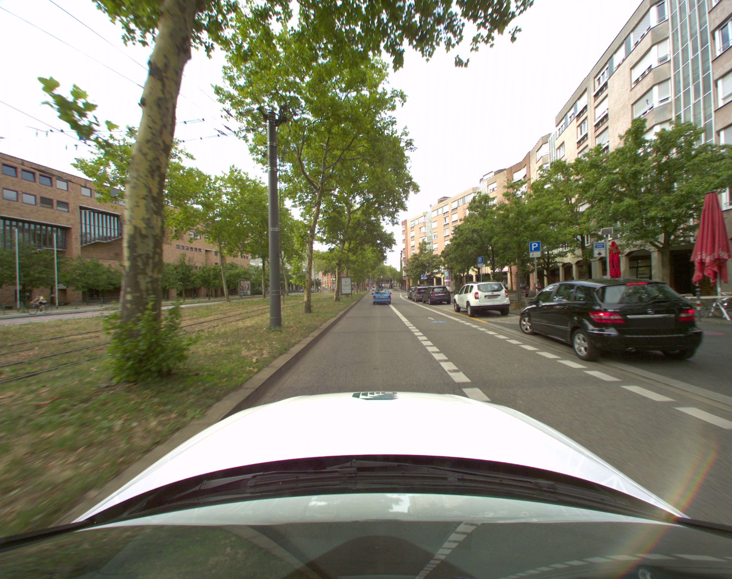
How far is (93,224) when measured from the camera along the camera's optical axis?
49.8 metres

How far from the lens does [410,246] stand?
79116 millimetres

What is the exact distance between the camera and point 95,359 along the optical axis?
6019 millimetres

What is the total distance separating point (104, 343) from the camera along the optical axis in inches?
319

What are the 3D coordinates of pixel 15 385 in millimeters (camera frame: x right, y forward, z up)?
(-5515, 4248, -1494)

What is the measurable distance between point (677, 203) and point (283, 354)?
17.7m

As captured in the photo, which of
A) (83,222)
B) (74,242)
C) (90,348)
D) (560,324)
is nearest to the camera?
(560,324)

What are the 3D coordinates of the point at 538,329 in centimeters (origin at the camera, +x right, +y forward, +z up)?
(480, 788, -119)

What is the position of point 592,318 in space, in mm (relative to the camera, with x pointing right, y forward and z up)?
(4183, 5187, -576)

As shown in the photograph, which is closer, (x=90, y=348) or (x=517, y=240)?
(x=90, y=348)

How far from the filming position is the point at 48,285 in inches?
1411

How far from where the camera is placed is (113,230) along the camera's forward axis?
50.7 meters

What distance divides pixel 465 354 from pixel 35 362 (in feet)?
31.6

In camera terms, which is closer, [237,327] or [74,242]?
[237,327]

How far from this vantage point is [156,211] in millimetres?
3945

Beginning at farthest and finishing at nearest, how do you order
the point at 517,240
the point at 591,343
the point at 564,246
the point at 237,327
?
the point at 564,246 → the point at 517,240 → the point at 237,327 → the point at 591,343

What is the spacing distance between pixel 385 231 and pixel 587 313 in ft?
97.6

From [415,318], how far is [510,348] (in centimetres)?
657

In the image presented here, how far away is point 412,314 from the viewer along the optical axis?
49.2ft

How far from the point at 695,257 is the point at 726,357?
28.9ft

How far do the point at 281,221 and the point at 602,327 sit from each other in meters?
9.01

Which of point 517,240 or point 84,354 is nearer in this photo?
point 84,354

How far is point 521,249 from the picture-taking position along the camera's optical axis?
14.6 metres
